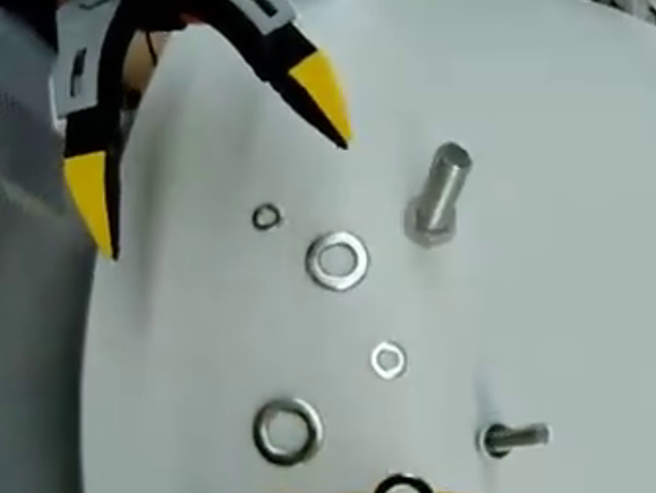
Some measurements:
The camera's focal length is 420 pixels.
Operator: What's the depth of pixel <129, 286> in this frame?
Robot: 239 millimetres
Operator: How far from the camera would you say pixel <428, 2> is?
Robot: 391 millimetres
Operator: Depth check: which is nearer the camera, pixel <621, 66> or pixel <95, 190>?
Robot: pixel <95, 190>
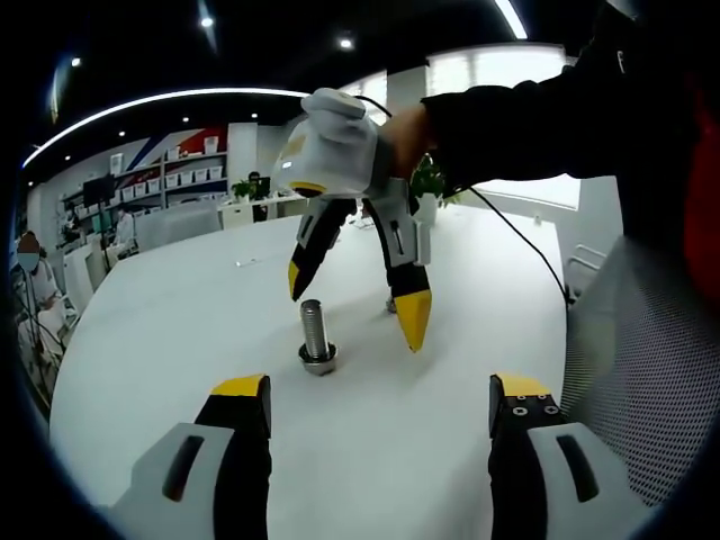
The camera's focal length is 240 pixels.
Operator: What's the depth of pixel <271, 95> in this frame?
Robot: 3588 millimetres
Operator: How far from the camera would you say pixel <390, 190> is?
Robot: 176 millimetres
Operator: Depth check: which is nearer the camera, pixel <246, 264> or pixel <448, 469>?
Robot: pixel <448, 469>
